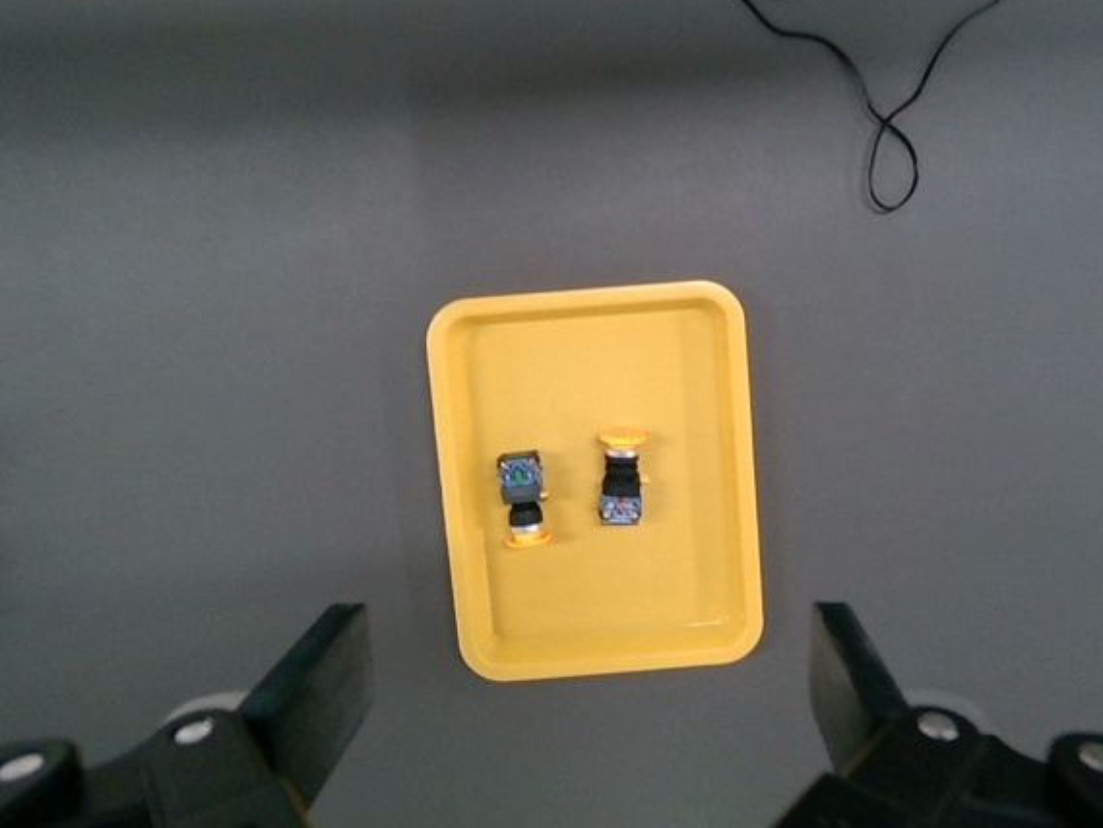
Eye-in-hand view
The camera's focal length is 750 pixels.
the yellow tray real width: 26.6 centimetres
